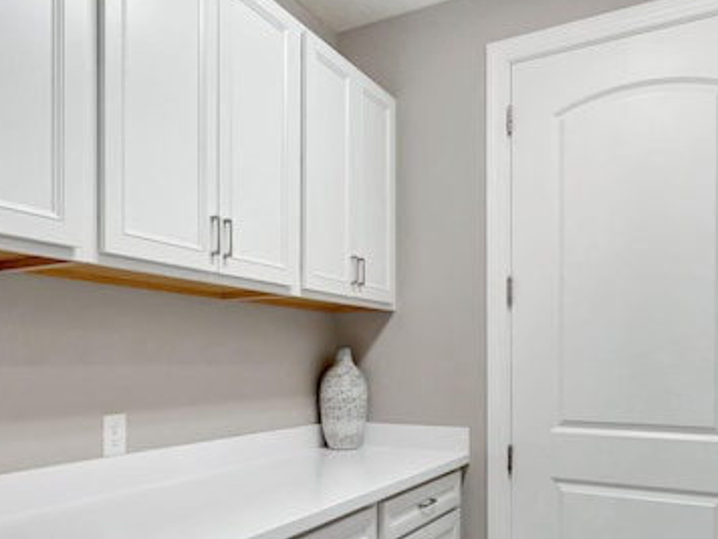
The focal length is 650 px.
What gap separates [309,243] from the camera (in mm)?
2140

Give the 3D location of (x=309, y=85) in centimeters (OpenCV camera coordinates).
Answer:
(-16, -60, 219)

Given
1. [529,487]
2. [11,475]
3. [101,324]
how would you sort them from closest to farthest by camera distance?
[11,475]
[101,324]
[529,487]

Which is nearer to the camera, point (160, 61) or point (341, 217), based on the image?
point (160, 61)

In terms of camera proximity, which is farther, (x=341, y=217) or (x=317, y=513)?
(x=341, y=217)

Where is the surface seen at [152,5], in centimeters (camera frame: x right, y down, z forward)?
(-49, -63, 161)

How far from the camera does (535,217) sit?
241cm

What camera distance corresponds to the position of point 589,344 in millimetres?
2253

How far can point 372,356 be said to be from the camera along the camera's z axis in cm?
271

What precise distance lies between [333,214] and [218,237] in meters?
0.60

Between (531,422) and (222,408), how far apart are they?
1112 mm

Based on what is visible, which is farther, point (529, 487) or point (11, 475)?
point (529, 487)

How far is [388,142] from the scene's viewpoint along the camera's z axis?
8.81 feet

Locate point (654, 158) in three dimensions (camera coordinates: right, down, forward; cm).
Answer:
(102, -38, 220)

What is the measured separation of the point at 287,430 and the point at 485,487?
78 centimetres

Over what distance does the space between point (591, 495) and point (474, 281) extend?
89cm

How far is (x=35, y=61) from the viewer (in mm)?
1357

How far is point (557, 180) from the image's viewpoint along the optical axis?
2.38 metres

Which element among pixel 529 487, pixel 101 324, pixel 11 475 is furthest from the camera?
pixel 529 487

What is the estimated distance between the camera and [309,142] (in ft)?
7.14

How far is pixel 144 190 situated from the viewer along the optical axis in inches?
61.6

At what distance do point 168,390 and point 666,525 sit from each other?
1.68 meters

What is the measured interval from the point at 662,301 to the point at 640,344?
0.16m
